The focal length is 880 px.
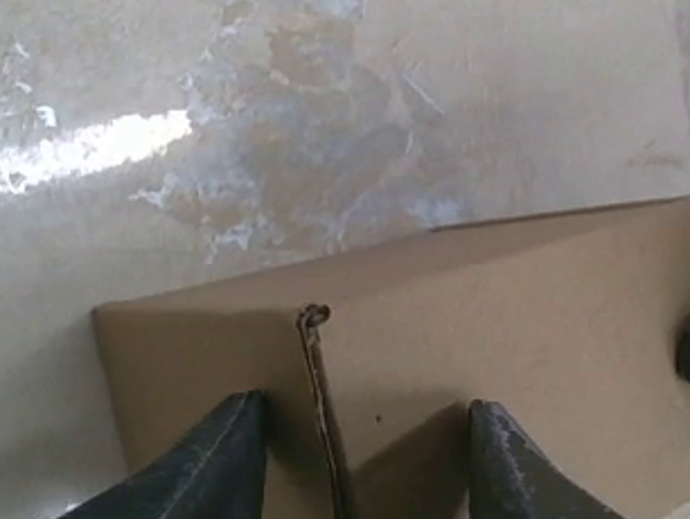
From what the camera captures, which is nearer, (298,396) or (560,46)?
(298,396)

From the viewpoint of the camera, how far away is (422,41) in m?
0.28

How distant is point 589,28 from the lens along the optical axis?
1.046ft

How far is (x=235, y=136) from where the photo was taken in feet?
0.79

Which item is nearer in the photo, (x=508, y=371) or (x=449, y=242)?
(x=508, y=371)

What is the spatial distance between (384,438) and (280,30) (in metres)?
0.14

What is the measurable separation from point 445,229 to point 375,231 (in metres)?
0.02

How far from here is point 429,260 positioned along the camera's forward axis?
18.2cm

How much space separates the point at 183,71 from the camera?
0.23m

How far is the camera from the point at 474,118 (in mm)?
286

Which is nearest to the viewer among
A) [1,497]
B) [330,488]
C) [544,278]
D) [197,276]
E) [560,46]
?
[330,488]

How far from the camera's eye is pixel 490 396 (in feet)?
0.50

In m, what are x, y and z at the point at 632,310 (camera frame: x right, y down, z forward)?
(0.058, 0.010, 0.172)

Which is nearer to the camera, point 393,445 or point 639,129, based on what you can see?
point 393,445

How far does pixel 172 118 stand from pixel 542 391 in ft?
0.41

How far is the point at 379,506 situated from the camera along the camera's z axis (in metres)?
0.14

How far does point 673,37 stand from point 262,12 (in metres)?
0.18

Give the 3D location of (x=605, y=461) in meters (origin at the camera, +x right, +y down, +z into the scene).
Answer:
(0.051, 0.039, 0.167)

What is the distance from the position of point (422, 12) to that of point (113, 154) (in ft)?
0.36

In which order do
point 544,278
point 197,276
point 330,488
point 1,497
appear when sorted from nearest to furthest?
1. point 330,488
2. point 544,278
3. point 1,497
4. point 197,276

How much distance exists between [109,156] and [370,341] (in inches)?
4.33

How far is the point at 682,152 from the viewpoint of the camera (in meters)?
0.34

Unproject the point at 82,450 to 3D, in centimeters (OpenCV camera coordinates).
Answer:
(-6.2, 4.6, 21.4)
